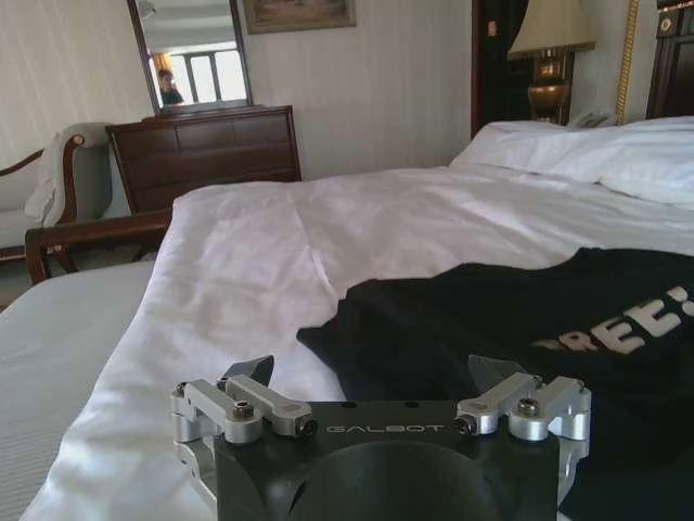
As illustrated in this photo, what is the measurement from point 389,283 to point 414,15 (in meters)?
3.204

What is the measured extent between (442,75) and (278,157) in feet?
4.937

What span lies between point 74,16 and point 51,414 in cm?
290.4

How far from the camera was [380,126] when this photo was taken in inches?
130.61

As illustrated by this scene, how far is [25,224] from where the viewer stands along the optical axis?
239.3cm

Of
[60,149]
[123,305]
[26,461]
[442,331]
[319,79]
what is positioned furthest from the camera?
[319,79]

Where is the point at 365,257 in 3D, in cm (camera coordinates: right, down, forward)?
(2.8, -1.4, 72.1)

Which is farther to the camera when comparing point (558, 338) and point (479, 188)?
point (479, 188)

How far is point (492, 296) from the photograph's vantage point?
1.726 ft

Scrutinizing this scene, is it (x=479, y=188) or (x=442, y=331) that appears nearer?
(x=442, y=331)

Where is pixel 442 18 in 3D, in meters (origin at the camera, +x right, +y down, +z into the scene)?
(0.694, -1.841, 3.163)

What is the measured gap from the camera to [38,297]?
116.1 centimetres

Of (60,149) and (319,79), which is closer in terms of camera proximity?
(60,149)

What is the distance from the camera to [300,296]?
23.27 inches

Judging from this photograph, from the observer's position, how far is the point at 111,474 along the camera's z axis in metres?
0.332

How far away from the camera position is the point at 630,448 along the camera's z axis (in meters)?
0.306

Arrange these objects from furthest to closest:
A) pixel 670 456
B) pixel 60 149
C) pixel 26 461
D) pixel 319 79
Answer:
pixel 319 79
pixel 60 149
pixel 26 461
pixel 670 456

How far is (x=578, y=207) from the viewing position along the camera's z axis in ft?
2.934

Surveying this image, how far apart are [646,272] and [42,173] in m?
3.055

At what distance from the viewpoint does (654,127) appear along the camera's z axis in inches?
39.84

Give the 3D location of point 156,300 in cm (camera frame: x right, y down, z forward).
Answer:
(-29.9, 5.2, 66.0)

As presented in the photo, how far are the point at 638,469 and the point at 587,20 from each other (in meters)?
2.456

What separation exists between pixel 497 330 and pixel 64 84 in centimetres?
326.0
